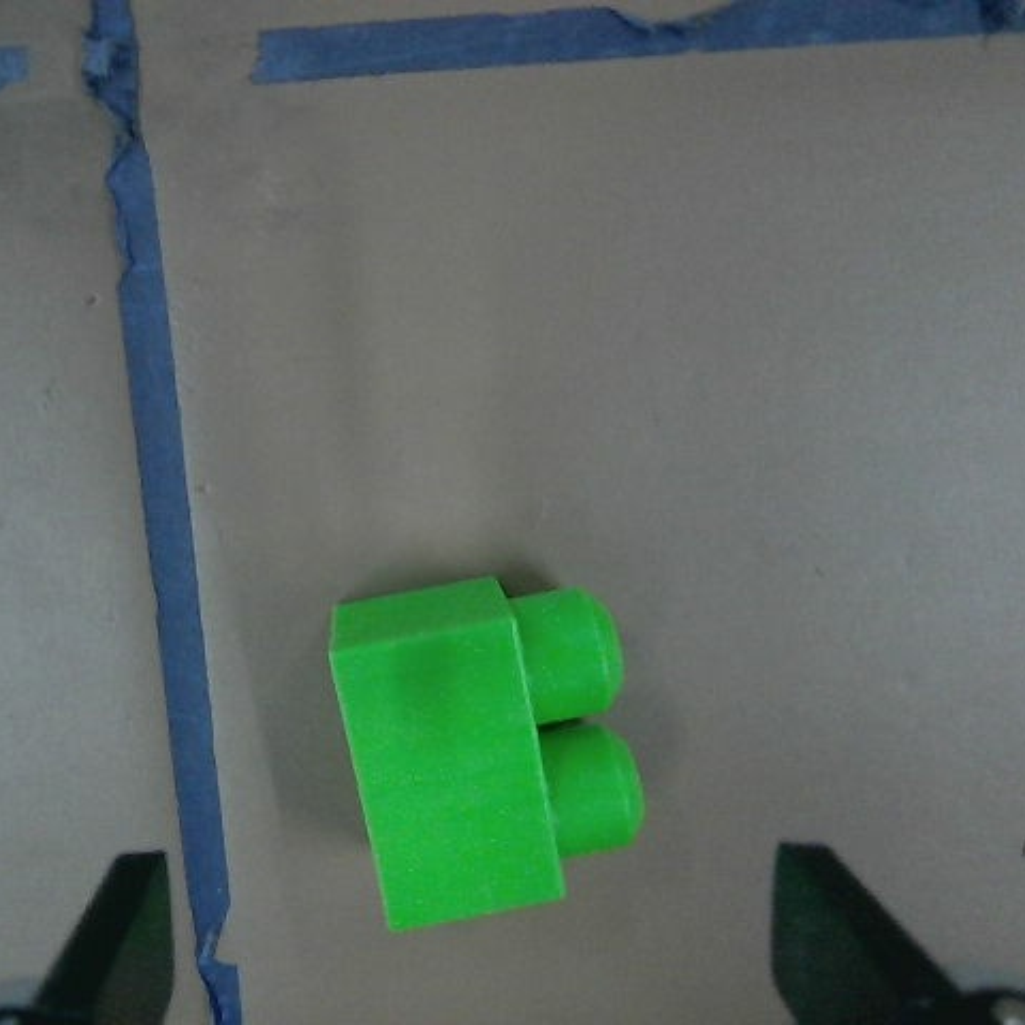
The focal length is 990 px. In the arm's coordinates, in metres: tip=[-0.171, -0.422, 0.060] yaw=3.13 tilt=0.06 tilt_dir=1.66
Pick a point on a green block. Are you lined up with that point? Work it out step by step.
Green block: pixel (464, 771)
Where the gripper would land: (453, 778)
Gap right in the picture ~ 0.002 m
Gap up in the picture ~ 0.002 m
Picture right, in the arm's axes = (cos(yaw), sin(yaw)) = (cos(3.13), sin(3.13)) = (-1.000, 0.012)
Picture up, in the arm's axes = (-sin(yaw), cos(yaw)) = (-0.012, -1.000)
Move = gap right * picture right + gap up * picture up = 0.002 * (-1.000, 0.012) + 0.002 * (-0.012, -1.000) = (-0.002, -0.002) m
Goal = tip + move = (-0.171, -0.422) + (-0.002, -0.002) = (-0.173, -0.424) m
Distance to move = sqrt((-0.002)**2 + (-0.002)**2) = 0.003 m
Lined up (within 0.02 m)? 0.003 < 0.02, so yes
